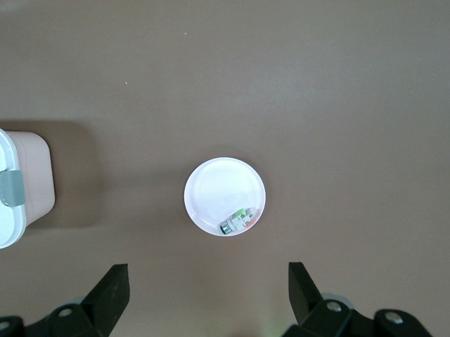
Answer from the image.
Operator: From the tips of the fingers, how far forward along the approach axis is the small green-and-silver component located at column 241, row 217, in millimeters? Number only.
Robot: 436
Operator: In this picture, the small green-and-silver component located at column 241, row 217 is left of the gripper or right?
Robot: right
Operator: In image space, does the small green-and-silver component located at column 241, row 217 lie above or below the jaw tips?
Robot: above
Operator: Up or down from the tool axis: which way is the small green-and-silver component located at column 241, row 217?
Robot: down
